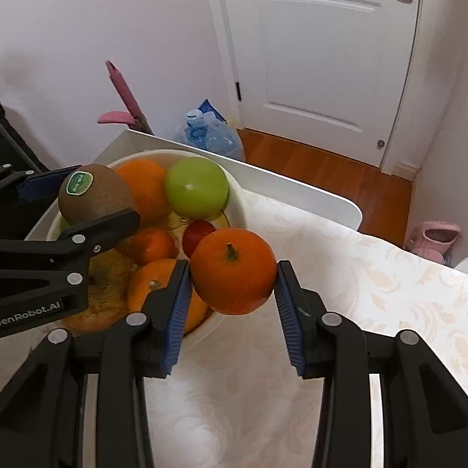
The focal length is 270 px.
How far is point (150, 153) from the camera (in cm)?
25.8
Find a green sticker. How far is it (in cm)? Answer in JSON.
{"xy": [81, 180], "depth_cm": 15.3}
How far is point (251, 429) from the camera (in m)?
0.136
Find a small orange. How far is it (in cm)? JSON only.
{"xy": [144, 176], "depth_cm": 21.7}
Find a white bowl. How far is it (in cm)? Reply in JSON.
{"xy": [235, 215], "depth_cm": 21.5}
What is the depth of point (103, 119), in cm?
46.8
